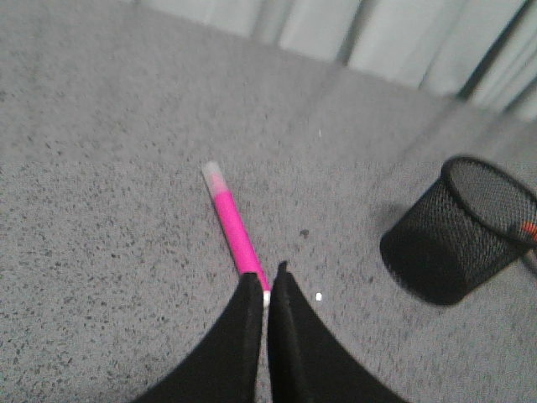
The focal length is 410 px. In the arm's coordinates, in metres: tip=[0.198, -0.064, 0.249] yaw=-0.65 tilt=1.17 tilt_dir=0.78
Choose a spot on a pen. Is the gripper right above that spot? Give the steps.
Pen: pixel (234, 234)
Going straight down, the gripper lands: below the image
Gap right in the image: about 0.022 m
Gap up in the image: about 0.128 m
Image right, in the arm's axes = (cos(yaw), sin(yaw)) = (cos(-0.65), sin(-0.65)) = (0.796, -0.605)
Image up, in the arm's axes = (-sin(yaw), cos(yaw)) = (0.605, 0.796)
Move = gap right * image right + gap up * image up = 0.022 * (0.796, -0.605) + 0.128 * (0.605, 0.796) = (0.095, 0.089) m
New position = tip + move = (0.198, -0.064) + (0.095, 0.089) = (0.293, 0.025) m
Length of the move = sqrt(0.095^2 + 0.089^2) = 0.130 m
Lined up (within 0.02 m)? 0.130 >= 0.02, so no
